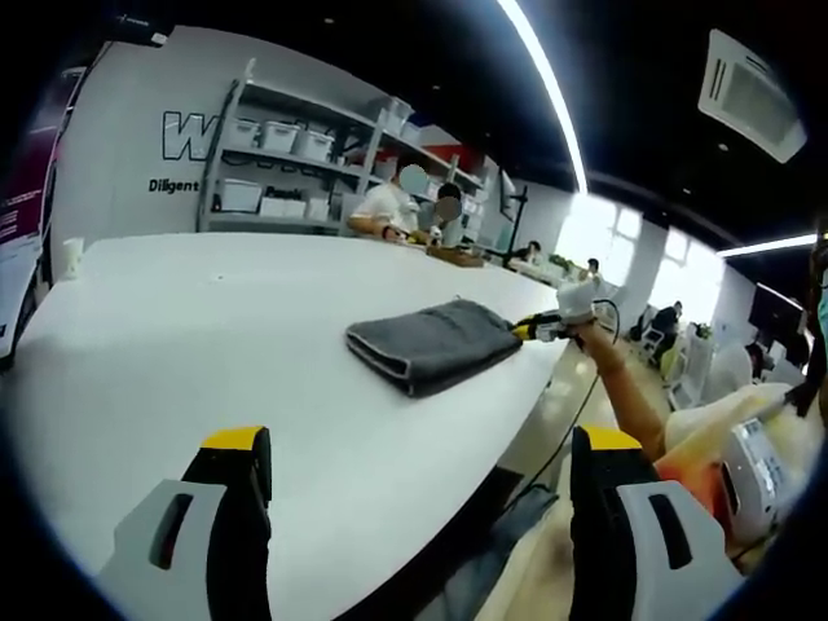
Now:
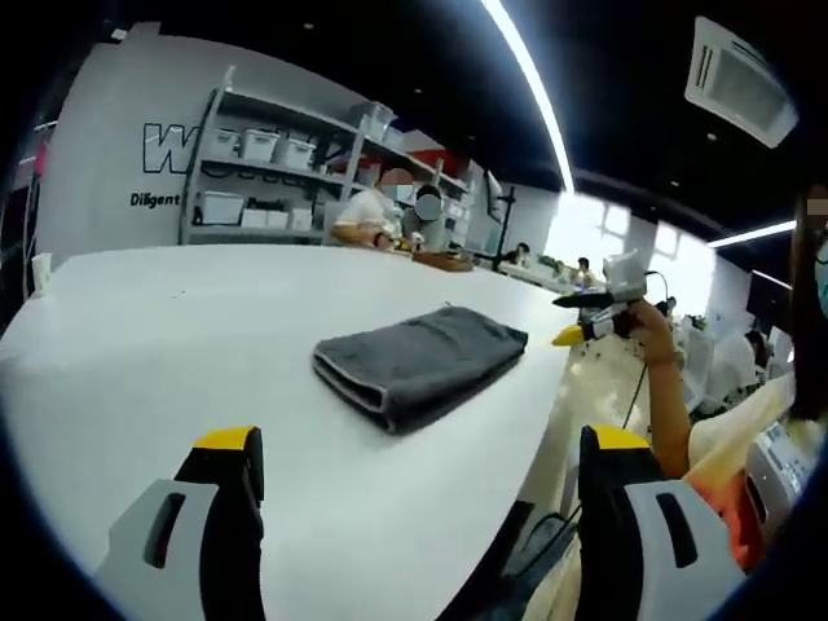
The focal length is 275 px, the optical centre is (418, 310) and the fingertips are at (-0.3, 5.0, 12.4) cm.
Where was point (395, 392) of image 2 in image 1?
[416, 364]
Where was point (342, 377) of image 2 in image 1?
[372, 351]
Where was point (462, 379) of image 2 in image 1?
[469, 359]
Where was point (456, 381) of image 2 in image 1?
[464, 360]
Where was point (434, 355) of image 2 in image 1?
[446, 338]
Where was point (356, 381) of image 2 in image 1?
[384, 354]
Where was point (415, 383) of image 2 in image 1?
[432, 358]
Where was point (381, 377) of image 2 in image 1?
[404, 351]
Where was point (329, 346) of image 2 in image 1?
[359, 328]
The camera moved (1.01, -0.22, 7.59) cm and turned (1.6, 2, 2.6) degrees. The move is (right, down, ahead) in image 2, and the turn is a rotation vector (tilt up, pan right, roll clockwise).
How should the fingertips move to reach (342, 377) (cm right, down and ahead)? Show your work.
Same point in image 1: (372, 351)
Lens distortion: too large to triangulate
Depth ≈ 27.9 cm
Right of the camera ≈ -8.1 cm
Down from the camera ≈ 7.1 cm
Offset = (right, down, depth) − fingertips = (-8.1, 7.1, 27.9) − (-0.3, 5.0, 12.4) = (-7.8, 2.1, 15.5) cm
Between the fingers? no
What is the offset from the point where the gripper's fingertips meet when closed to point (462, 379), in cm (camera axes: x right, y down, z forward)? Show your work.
Same point in image 1: (469, 359)
Lens distortion: too large to triangulate
Depth ≈ 31.4 cm
Right of the camera ≈ 5.2 cm
Down from the camera ≈ 8.2 cm
Offset = (right, down, depth) − fingertips = (5.2, 8.2, 31.4) − (-0.3, 5.0, 12.4) = (5.5, 3.2, 19.0) cm
Between the fingers? no
